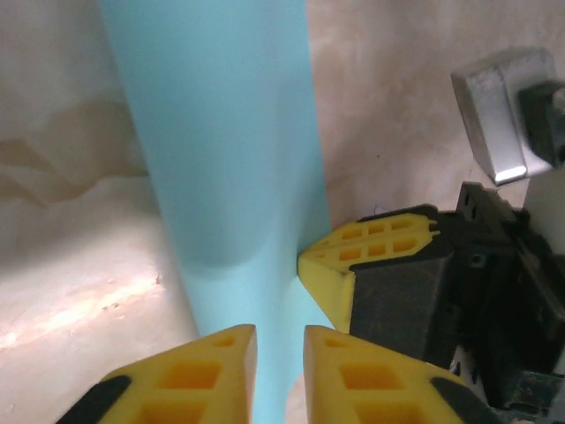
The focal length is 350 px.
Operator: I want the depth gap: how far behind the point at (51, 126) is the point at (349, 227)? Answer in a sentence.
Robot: The range offset of the point at (349, 227) beyond the point at (51, 126) is 8.1 cm.
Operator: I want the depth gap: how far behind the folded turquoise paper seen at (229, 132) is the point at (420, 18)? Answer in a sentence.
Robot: The range offset of the point at (420, 18) beyond the folded turquoise paper seen at (229, 132) is 5.6 cm.
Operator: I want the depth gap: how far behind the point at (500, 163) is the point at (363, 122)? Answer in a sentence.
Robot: The range offset of the point at (363, 122) beyond the point at (500, 163) is 6.3 cm.
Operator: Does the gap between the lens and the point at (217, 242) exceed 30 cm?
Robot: no
